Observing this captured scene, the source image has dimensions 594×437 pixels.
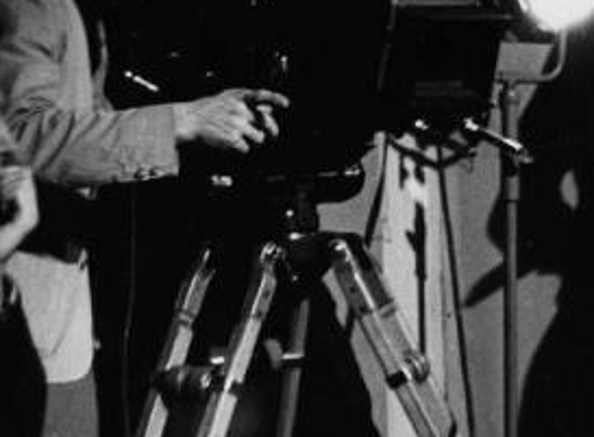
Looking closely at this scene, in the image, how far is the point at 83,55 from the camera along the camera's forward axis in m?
2.09

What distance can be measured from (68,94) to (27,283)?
11.3 inches

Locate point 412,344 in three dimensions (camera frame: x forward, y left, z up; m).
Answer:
(1.95, -0.16, -0.17)

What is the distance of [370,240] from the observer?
2.53m

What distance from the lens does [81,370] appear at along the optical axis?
2.08m

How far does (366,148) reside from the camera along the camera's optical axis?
2045mm

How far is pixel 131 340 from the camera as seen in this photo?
2.27 m

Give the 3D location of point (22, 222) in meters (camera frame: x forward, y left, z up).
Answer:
(1.86, 0.35, -0.01)

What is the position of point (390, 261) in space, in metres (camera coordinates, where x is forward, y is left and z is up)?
(2.54, -0.17, -0.08)

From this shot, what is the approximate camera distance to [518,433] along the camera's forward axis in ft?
8.49

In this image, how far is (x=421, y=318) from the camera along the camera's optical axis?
2.60 metres

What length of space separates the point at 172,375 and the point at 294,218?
271 millimetres

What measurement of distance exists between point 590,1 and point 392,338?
528 millimetres

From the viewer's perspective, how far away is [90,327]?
6.89 ft

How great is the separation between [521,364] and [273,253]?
809mm

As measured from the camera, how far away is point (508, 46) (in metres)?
2.33
